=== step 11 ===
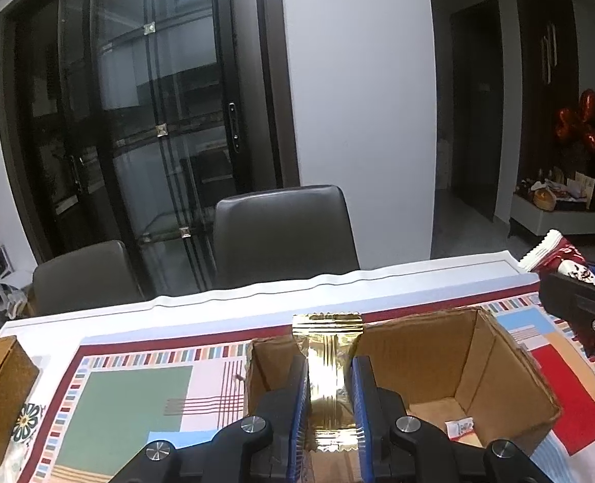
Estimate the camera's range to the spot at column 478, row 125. 2.53m
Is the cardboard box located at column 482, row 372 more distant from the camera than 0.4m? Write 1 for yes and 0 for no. 0
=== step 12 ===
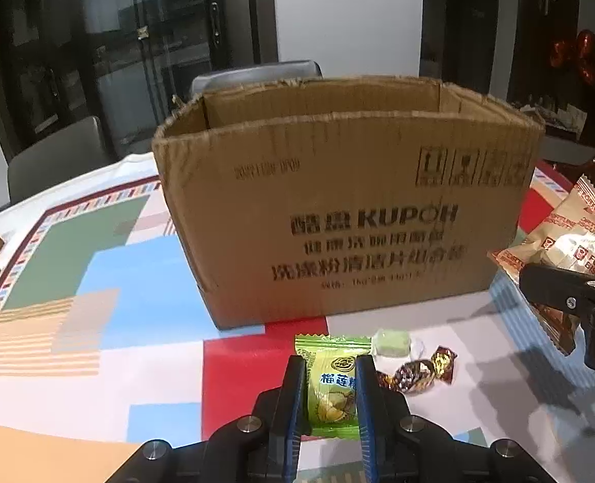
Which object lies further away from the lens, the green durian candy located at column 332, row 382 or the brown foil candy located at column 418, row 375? the brown foil candy
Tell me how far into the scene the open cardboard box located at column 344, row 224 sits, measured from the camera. 0.18m
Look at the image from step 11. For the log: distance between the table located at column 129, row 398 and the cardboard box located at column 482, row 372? 0.49m
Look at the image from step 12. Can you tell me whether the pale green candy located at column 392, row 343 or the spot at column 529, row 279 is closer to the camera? the spot at column 529, row 279
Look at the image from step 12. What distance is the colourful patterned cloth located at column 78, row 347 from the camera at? 0.23m
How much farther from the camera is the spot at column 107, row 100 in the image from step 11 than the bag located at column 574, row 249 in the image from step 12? 1.09m
